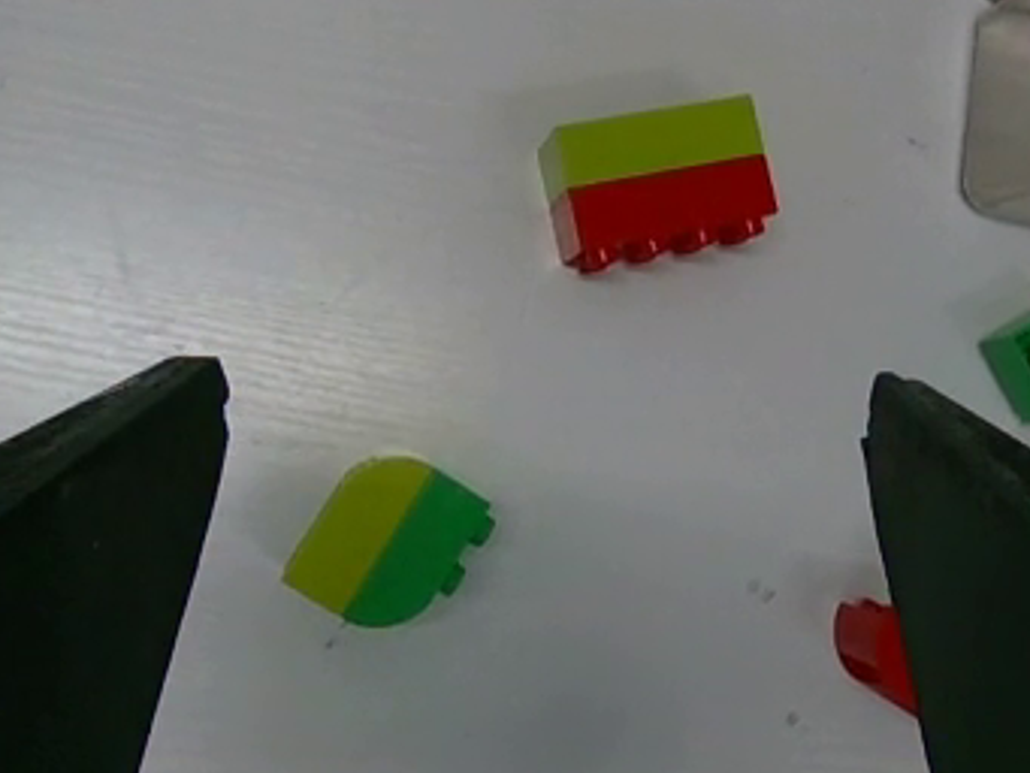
After a 90-degree counterclockwise rotation of the image, is the yellow-green lego near [394, 529] positioned below or above the yellow-green brick near [678, 137]?
=> below
Scanning this photo from top to bottom, which of the yellow-green lego near [394, 529] or the yellow-green brick near [678, 137] do you reach last?
=> the yellow-green lego
Viewing this photo on a small screen that starts at the top and scrolls down, which of the yellow-green lego near [394, 529] or the yellow-green brick near [678, 137] comes into view first?
=> the yellow-green brick
Asked to hand over the left-hand one of the two as seen in the picture, which would you give, the yellow-green brick near [678, 137] or the yellow-green lego near [394, 529]?
=> the yellow-green lego
